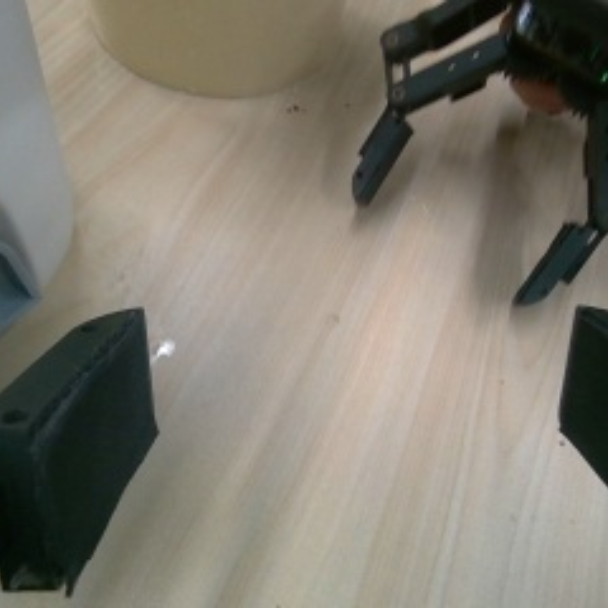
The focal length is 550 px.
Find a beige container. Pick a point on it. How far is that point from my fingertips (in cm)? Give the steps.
Where the fingertips would meet: at (328, 280), depth ≈ 10.8 cm
Beige container: at (211, 46), depth ≈ 24.8 cm
Forward = object depth - fingertip depth = 24.8 - 10.8 = 14.0 cm
Right of the fingertips ≈ -4.7 cm
Down from the fingertips ≈ -11.2 cm
Total distance = sqrt(forward^2 + right^2 + down^2) = sqrt(14.0^2 + (-4.7)^2 + (-11.2)^2) = 18.5 cm
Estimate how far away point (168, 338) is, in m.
0.205
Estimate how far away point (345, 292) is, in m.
0.228
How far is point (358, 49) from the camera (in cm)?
30.8
